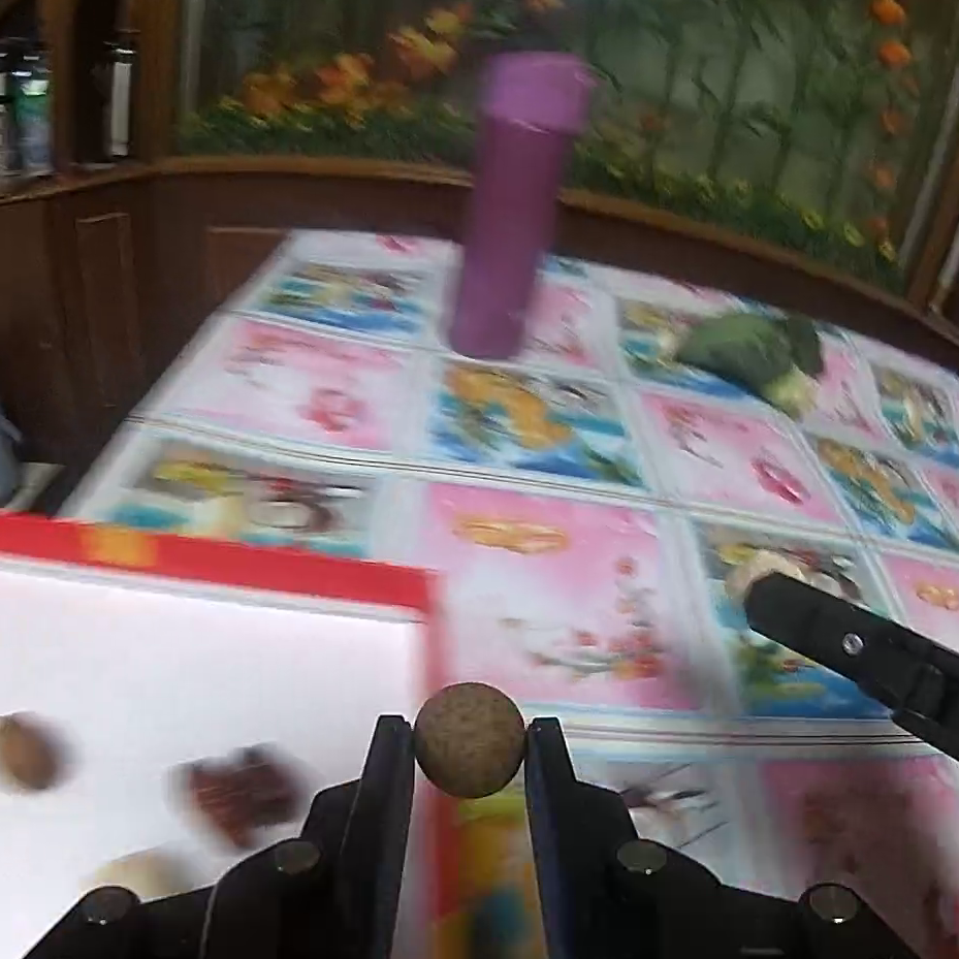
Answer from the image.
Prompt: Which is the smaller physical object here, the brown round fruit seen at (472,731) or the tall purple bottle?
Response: The brown round fruit.

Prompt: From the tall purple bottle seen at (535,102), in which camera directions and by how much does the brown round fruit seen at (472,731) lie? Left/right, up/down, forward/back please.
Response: 3.9 cm to the left, 31.1 cm down and 18.9 cm back.

